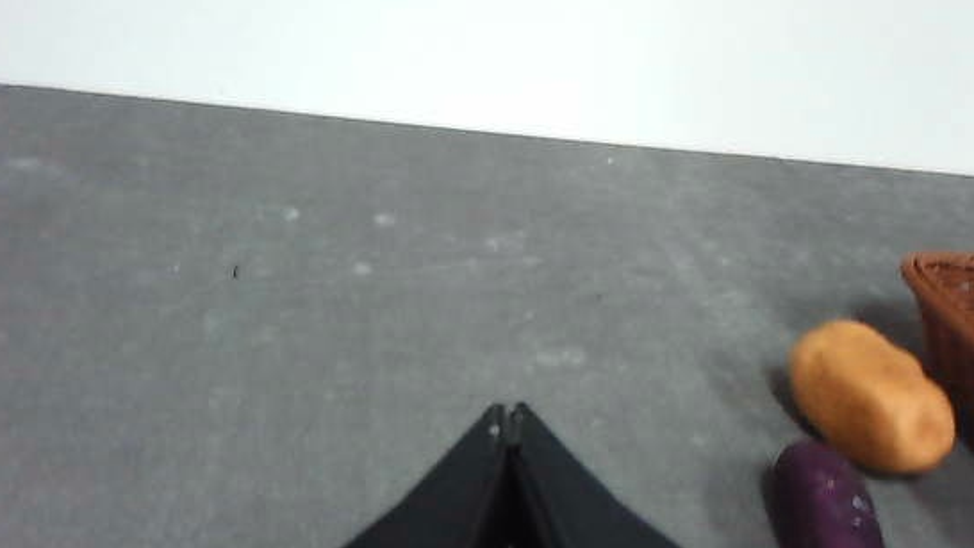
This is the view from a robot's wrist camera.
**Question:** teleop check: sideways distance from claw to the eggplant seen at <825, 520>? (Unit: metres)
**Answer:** 0.135 to the right

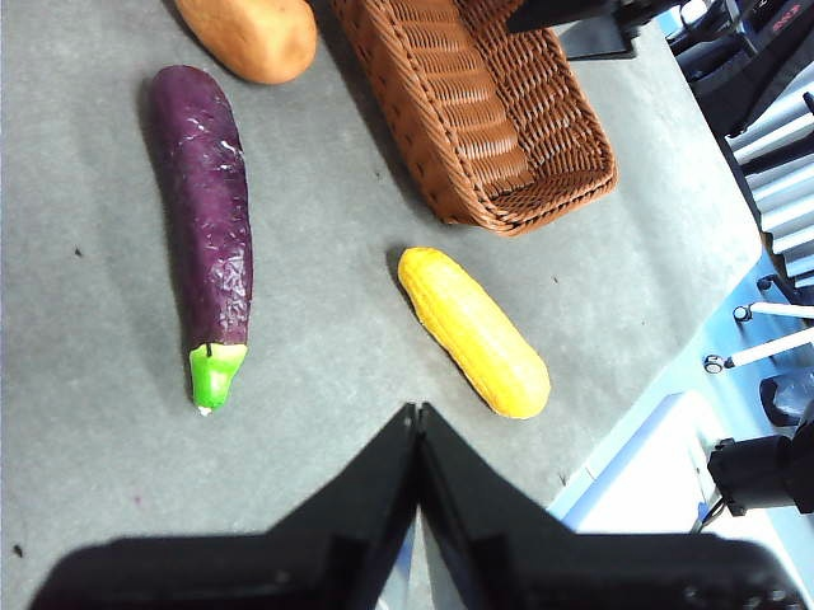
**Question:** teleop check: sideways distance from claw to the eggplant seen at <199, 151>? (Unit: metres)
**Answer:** 0.100 to the left

